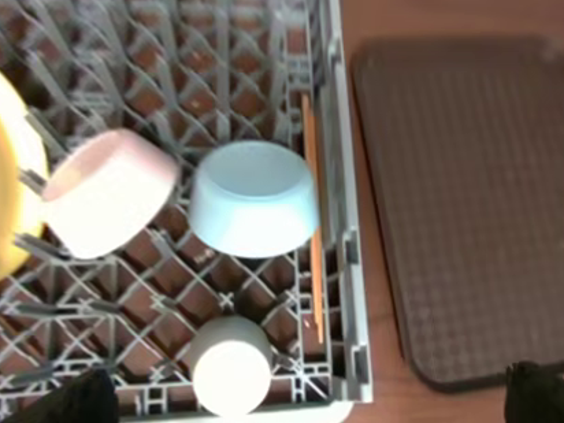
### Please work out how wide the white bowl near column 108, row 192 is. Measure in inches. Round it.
around 4 inches

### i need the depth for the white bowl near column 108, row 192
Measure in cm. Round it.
around 34 centimetres

